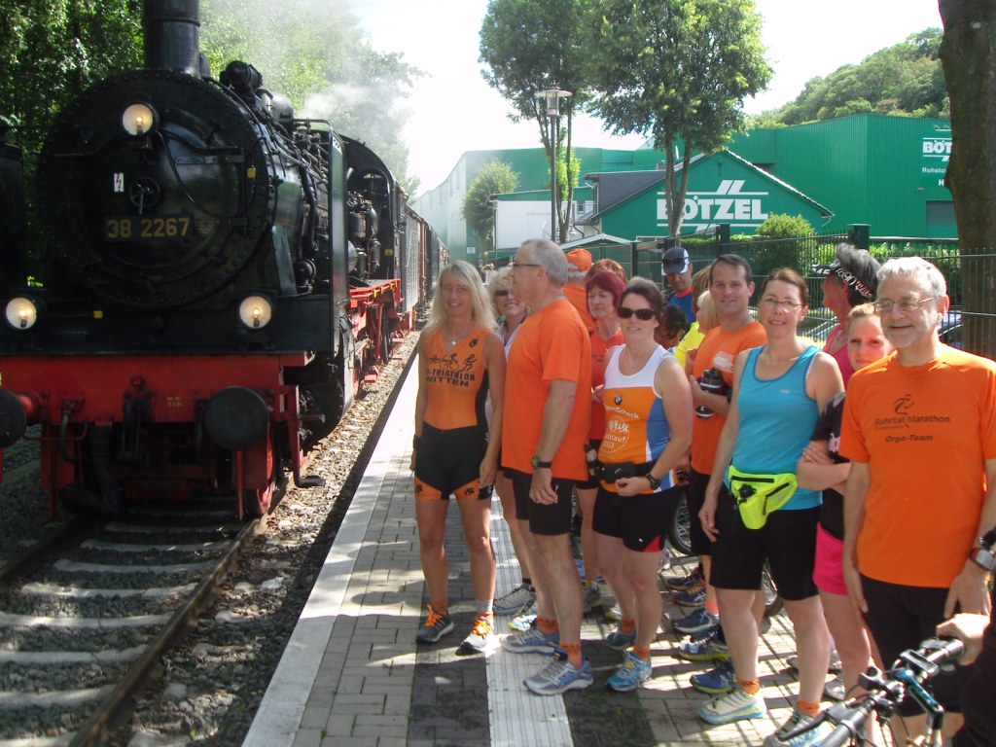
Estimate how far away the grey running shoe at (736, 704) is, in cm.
405.1
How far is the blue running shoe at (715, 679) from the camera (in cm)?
439.4
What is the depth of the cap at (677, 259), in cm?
711.1
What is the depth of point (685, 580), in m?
5.56
